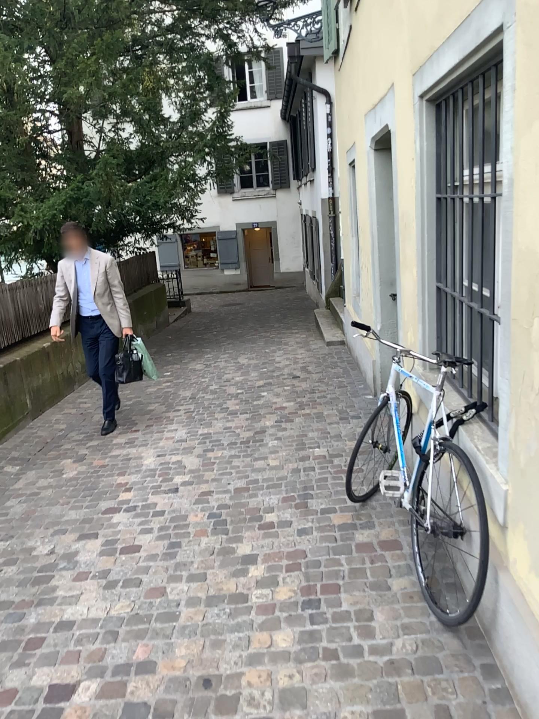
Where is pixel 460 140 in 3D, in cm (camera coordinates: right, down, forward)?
(78, -86, 243)

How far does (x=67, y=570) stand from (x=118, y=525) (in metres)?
0.46

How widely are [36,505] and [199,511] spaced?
1151 millimetres

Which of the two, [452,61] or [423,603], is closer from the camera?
[452,61]

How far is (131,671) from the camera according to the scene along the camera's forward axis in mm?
2209

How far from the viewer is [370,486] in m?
3.48

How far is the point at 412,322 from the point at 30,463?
314 centimetres

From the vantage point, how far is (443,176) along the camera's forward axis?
2697 millimetres

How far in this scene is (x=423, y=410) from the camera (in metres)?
3.31

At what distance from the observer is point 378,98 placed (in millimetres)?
3988

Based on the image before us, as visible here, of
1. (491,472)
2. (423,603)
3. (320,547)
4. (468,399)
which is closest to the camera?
(491,472)

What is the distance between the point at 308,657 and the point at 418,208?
7.17 feet

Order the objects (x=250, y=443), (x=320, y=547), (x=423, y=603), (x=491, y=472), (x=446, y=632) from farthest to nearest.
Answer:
(x=250, y=443), (x=320, y=547), (x=423, y=603), (x=446, y=632), (x=491, y=472)

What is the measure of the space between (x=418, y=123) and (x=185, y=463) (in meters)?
2.72

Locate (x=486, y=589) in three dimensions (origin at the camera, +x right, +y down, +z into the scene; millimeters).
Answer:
(827, 905, 2264)

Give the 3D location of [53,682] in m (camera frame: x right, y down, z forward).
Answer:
(-0.79, 1.22, 2.19)

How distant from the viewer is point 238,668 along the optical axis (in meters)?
2.15

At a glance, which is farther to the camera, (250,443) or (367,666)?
(250,443)

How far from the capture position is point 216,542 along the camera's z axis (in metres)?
3.09

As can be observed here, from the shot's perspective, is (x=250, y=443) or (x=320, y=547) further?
(x=250, y=443)

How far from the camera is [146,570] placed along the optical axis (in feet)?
9.55

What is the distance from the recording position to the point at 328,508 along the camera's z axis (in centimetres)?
330

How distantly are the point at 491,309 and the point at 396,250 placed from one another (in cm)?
143
